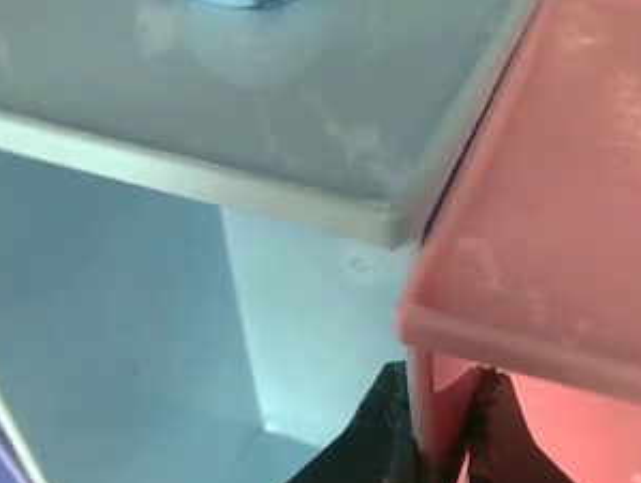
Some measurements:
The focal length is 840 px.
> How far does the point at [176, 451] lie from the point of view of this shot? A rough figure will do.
21 centimeters
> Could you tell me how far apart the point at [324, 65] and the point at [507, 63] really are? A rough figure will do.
2 centimeters
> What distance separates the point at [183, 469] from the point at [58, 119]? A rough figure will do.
14 centimeters
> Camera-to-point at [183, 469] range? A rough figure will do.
22 centimeters
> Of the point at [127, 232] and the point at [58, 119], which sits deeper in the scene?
the point at [127, 232]
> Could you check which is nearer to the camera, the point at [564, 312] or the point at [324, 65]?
the point at [564, 312]
